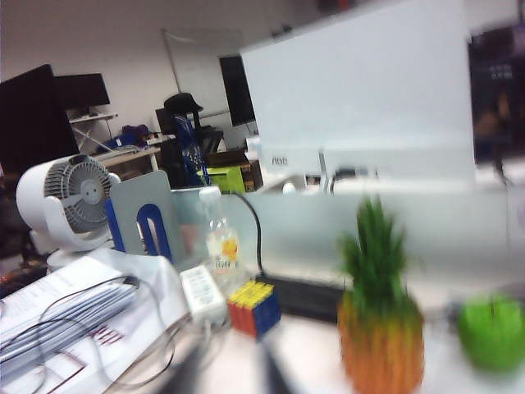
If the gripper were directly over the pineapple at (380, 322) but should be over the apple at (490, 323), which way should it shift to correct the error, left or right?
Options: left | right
right
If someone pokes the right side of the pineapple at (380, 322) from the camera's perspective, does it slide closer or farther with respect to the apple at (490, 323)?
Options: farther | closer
farther
